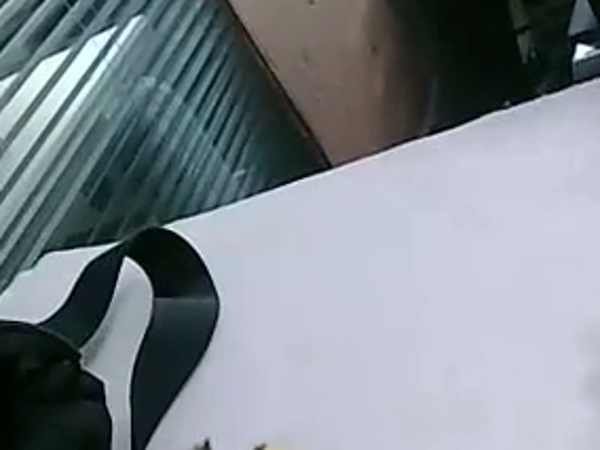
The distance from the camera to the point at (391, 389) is 43.3 centimetres.
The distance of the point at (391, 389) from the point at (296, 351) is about 7.1 centimetres.
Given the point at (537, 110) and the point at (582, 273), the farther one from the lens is the point at (537, 110).
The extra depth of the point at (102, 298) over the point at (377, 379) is 14.7 centimetres.
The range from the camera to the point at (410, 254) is 51.0 centimetres.
